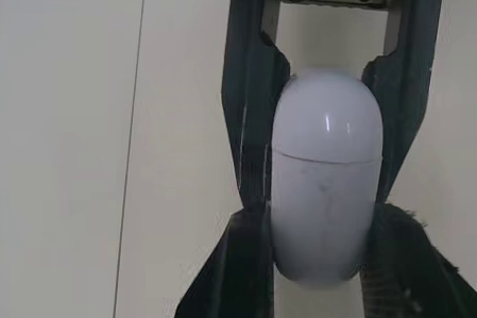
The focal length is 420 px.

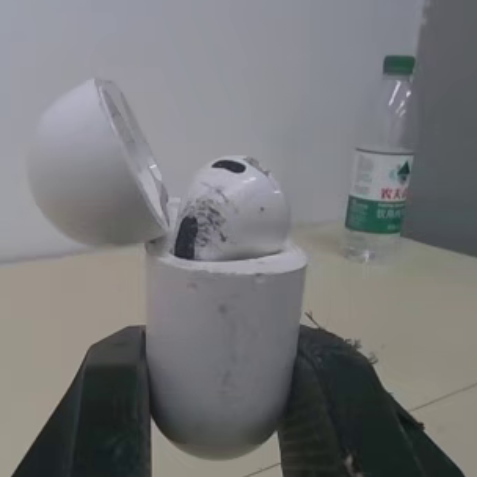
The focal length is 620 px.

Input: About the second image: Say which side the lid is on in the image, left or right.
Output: left
